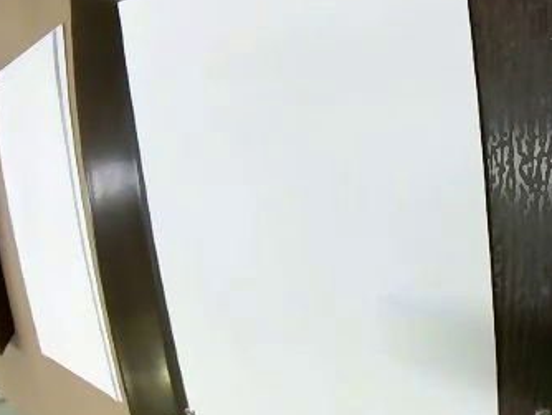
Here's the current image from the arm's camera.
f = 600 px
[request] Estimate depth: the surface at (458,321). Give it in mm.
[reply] 177 mm.
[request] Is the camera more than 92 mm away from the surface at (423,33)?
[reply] Yes.
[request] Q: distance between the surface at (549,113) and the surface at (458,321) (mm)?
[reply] About 72 mm apart.
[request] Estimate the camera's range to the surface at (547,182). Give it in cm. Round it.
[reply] Its depth is about 15 cm.
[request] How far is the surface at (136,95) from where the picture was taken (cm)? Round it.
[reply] I'd estimate 32 cm.
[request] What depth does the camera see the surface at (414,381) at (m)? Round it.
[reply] It's 0.20 m away.
